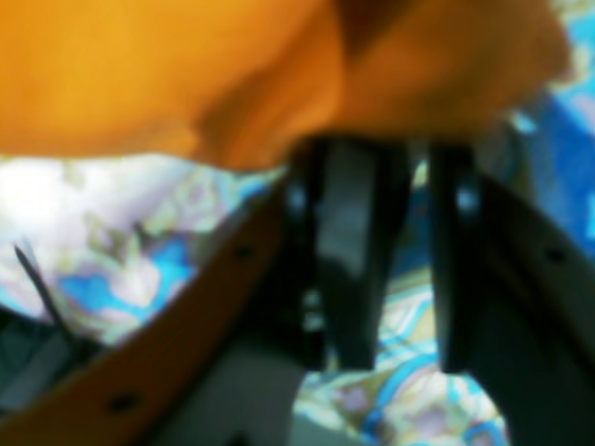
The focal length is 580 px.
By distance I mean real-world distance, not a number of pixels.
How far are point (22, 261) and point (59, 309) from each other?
20mm

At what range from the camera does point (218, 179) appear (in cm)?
16.3

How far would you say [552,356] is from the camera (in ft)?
0.227

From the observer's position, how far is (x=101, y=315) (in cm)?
20.5

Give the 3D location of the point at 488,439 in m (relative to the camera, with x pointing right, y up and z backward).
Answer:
(0.069, -0.078, -0.202)

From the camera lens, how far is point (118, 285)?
0.197 m

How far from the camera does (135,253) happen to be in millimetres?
189

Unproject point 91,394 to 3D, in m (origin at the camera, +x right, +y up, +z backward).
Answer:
(-0.021, -0.018, -0.067)

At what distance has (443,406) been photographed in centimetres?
19.9

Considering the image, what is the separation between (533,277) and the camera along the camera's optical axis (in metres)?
0.076

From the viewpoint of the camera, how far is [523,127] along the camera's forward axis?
14.5 cm

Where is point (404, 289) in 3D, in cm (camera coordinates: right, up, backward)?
(3.4, -2.1, -17.8)

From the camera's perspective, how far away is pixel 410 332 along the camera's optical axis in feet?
0.610
